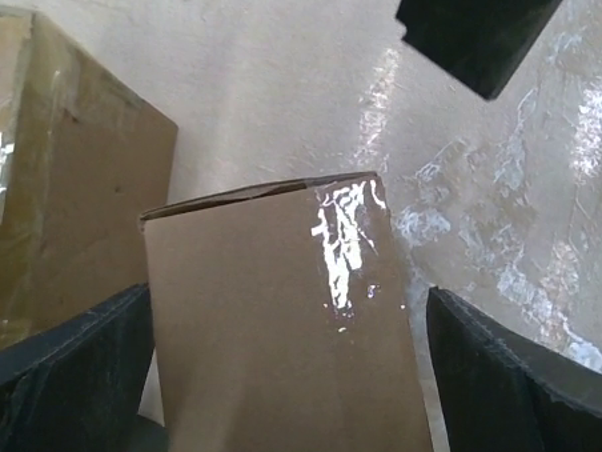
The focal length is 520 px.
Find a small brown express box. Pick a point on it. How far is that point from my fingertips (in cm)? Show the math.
Where the fingertips would meet: pixel (291, 303), depth ≈ 14.8 cm
Small brown express box: pixel (295, 414), depth ≈ 11.4 cm
Forward = object depth − fingertip depth = 11.4 − 14.8 = -3.4 cm
Right of the fingertips ≈ 0.3 cm
Down from the fingertips ≈ 1.9 cm
Distance = √(forward² + right² + down²) = √((-3.4)² + 0.3² + 1.9²) = 3.9 cm
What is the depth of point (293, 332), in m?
0.117
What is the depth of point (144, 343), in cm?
13.9
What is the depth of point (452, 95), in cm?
22.4
